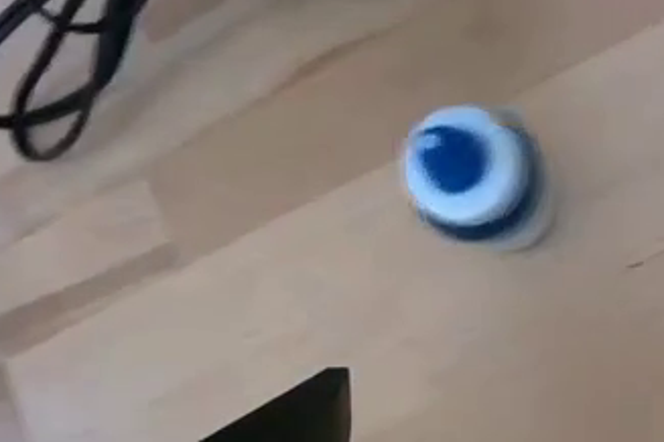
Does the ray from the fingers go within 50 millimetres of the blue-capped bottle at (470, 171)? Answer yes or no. Yes.
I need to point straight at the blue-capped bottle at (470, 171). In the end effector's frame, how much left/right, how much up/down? 0.001 metres left, then 0.028 metres up.
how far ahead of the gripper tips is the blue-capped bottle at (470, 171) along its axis 0.053 metres.
